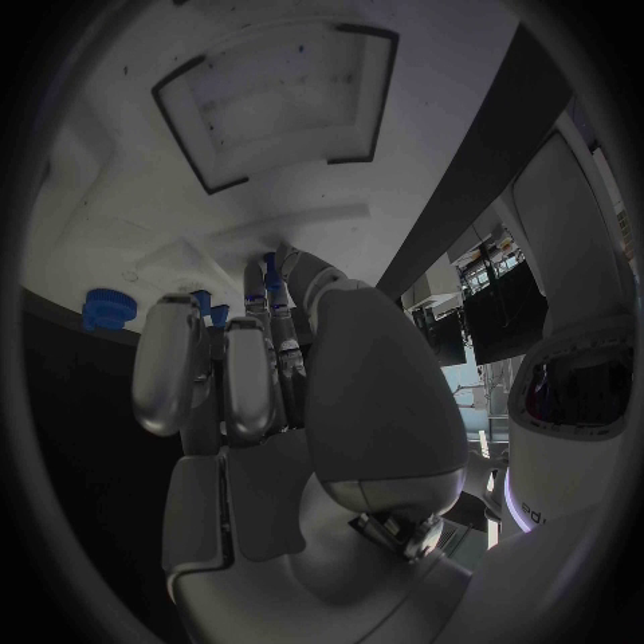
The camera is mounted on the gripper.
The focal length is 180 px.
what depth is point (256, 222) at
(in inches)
4.1
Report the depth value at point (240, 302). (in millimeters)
198
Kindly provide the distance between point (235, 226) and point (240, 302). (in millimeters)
108
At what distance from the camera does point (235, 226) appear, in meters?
0.101
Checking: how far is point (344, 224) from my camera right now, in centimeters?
11.8
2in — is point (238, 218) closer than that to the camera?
no
